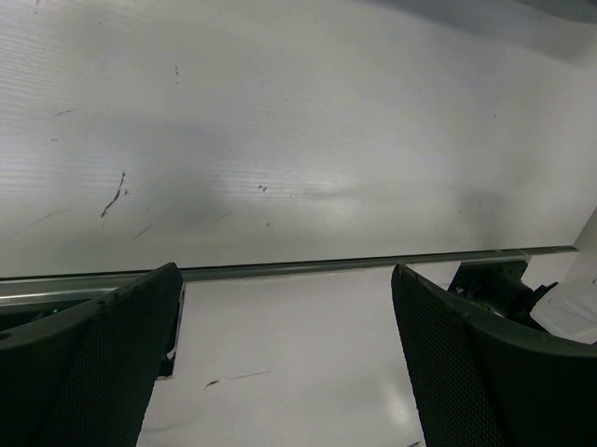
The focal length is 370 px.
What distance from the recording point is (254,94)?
0.294 meters

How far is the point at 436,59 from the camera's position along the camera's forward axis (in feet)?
1.181

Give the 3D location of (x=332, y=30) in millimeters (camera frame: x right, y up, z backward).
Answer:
(28, 161, -298)

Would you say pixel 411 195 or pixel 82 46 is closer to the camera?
pixel 82 46

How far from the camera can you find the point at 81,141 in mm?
253

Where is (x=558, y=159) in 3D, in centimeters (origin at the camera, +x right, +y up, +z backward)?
(39.6, 10.3, -55.2)

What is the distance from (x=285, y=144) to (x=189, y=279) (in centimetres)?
15.3

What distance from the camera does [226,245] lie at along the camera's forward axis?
34.9 centimetres

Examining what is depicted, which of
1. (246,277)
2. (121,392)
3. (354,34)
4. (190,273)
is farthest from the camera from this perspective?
(246,277)

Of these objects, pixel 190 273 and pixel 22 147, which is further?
pixel 190 273

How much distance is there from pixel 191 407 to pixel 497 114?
508mm

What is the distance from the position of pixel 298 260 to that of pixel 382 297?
0.162 metres

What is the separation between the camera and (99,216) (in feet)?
0.926

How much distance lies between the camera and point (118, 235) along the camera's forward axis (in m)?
0.296

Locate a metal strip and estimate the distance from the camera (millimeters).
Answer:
[326, 267], 423 millimeters

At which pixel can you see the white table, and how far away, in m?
(298,168), 0.346 m

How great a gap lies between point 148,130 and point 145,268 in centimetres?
12.2

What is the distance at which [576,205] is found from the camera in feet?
2.138

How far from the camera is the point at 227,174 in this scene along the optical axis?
0.315m
